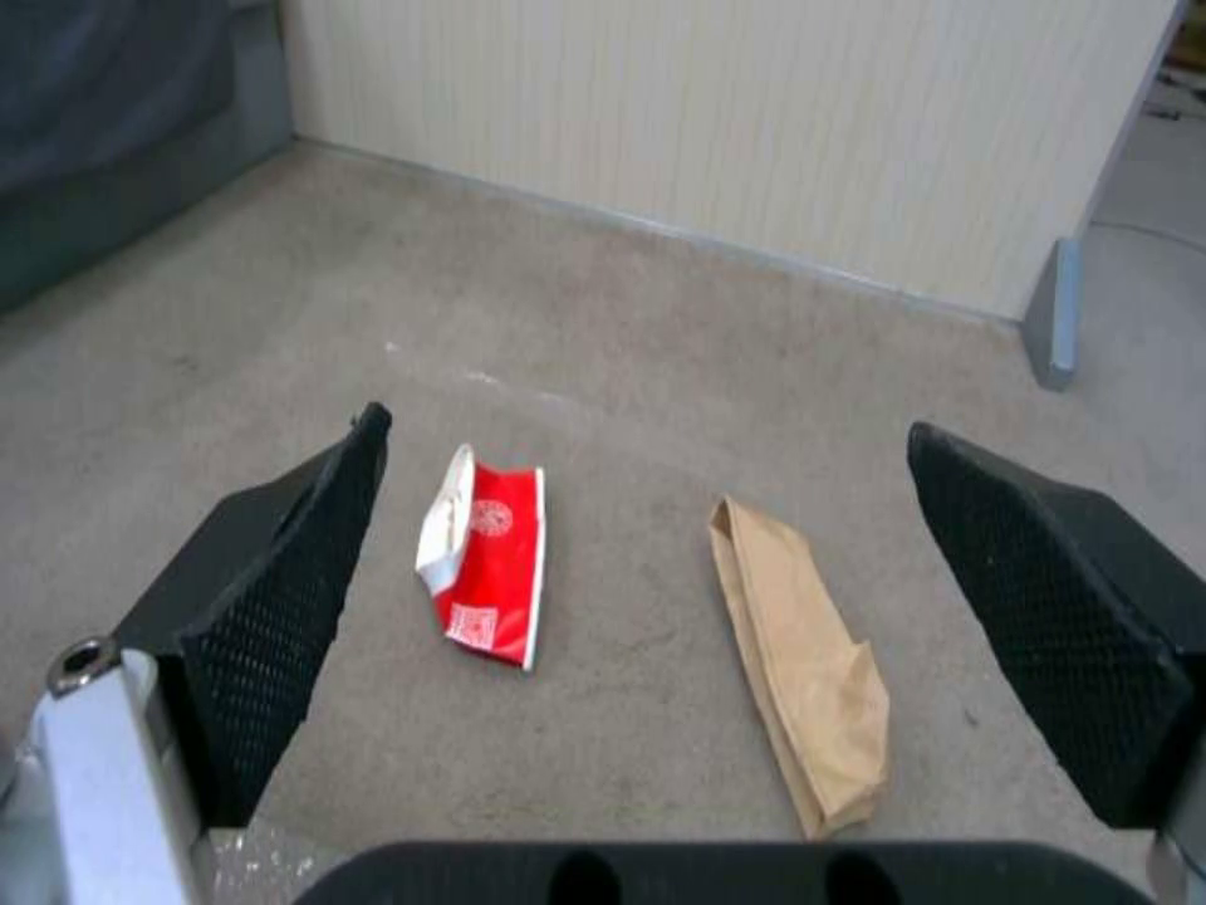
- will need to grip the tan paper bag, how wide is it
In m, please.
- About 0.081 m.
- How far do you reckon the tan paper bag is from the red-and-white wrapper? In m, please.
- About 0.254 m.
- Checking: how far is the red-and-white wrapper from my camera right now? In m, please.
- About 0.501 m.
